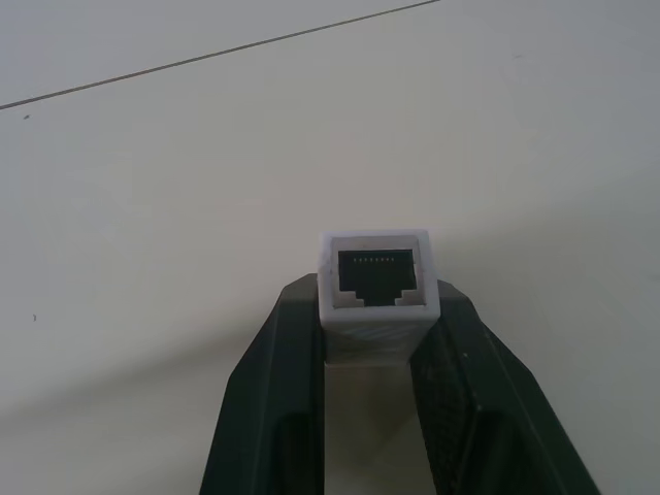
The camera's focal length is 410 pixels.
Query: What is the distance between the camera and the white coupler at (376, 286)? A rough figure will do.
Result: The depth is 7 cm.
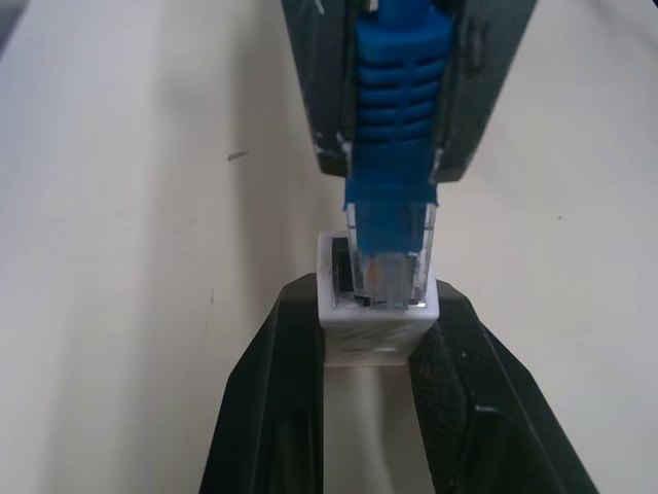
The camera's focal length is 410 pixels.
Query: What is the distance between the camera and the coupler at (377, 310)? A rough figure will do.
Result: The depth is 7 cm.
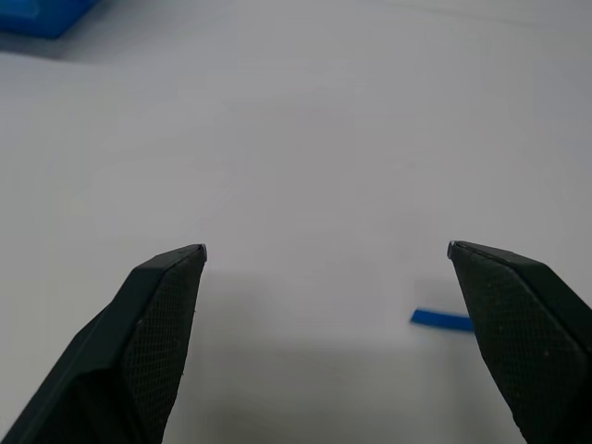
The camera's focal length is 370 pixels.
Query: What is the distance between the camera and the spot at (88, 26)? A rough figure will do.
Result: The depth is 21 cm.
